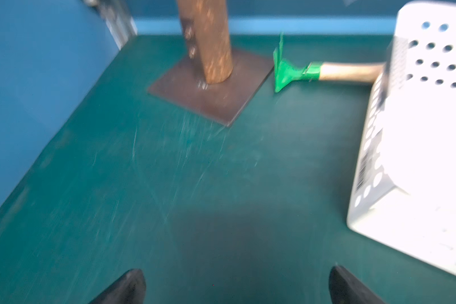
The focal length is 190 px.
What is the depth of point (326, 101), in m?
0.23
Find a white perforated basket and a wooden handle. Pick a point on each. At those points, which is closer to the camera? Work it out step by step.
White perforated basket: pixel (454, 60), depth ~ 19.2 cm
Wooden handle: pixel (348, 72), depth ~ 23.3 cm
Compare the depths: 19.2 < 23.3
Closer: white perforated basket
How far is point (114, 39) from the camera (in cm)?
36.8
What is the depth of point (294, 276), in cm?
14.9
